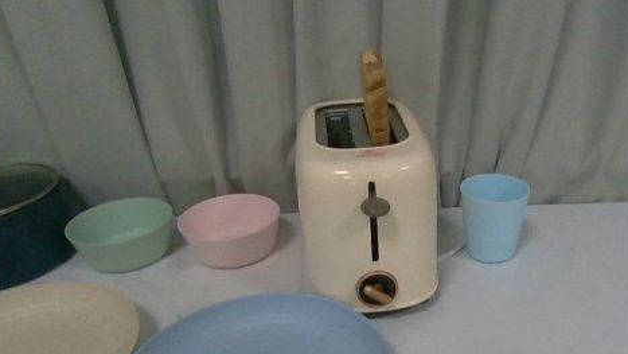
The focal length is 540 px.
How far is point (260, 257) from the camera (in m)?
0.627
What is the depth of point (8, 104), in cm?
62.9
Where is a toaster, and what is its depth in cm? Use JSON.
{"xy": [369, 199], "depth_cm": 45.6}
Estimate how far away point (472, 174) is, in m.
0.687
